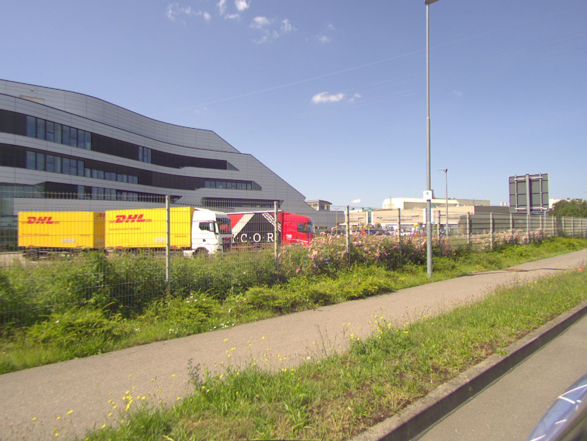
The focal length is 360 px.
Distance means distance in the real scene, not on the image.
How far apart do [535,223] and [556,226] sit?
415 cm

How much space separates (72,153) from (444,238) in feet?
178

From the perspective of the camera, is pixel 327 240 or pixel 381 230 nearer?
pixel 327 240

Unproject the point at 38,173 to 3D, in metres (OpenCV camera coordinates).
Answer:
(-33.77, -5.98, 46.78)

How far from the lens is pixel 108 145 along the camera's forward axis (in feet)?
189

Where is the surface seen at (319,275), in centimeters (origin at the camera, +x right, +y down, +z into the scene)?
(64, 131, 913)

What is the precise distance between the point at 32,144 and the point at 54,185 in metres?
5.66

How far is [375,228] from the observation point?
1064 cm

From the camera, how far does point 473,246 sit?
14.9 meters

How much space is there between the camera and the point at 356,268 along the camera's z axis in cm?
903

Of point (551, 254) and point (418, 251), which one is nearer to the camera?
point (418, 251)

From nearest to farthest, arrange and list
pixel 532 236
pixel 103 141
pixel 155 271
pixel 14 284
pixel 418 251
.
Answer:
pixel 14 284 < pixel 155 271 < pixel 418 251 < pixel 532 236 < pixel 103 141

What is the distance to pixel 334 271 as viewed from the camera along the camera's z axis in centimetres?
929

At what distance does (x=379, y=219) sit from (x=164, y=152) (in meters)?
66.8

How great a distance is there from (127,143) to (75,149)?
1056 centimetres

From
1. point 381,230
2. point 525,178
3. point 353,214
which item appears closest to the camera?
point 353,214

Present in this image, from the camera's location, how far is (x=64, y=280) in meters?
5.45

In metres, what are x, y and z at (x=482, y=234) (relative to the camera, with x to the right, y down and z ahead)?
(8.79, 0.63, 17.40)

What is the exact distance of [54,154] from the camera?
161 ft

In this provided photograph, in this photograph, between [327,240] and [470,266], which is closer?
[327,240]

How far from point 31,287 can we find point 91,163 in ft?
186

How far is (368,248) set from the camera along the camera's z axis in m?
10.7

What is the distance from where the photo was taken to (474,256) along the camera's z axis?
13716mm
